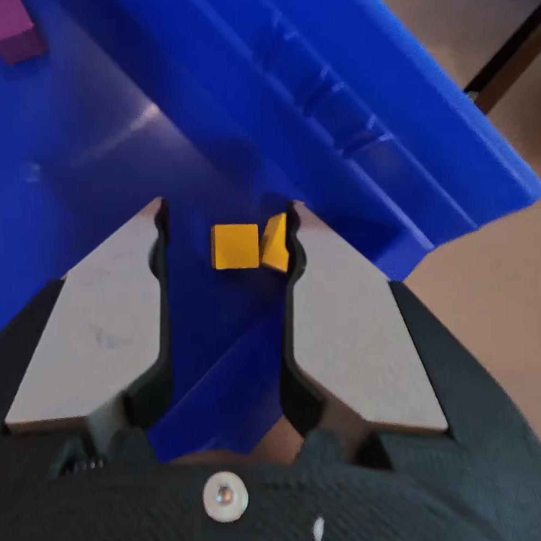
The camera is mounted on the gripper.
Looking through the camera, the spot at pixel 495,201 is about 122 millimetres away.
In this image, the depth of the spot at pixel 128,379 is roughly 68 millimetres.
Of the spot at pixel 400,111 and the spot at pixel 74,400, the more distant from the viewpoint is the spot at pixel 400,111.
Between the spot at pixel 48,60 and the spot at pixel 348,425, the nearer to the camera turns out to be the spot at pixel 348,425.
Measured point to point, the spot at pixel 74,400 and the spot at pixel 48,60 are 175 millimetres apart.
